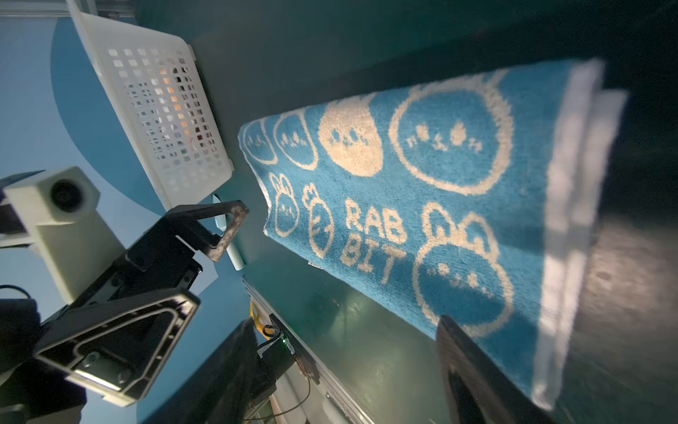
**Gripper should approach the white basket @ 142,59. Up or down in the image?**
up

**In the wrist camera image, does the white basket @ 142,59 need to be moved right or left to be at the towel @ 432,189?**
right

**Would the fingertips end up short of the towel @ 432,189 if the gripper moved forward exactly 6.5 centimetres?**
no

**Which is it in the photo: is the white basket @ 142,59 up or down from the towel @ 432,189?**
up

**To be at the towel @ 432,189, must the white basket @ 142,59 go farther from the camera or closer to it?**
closer

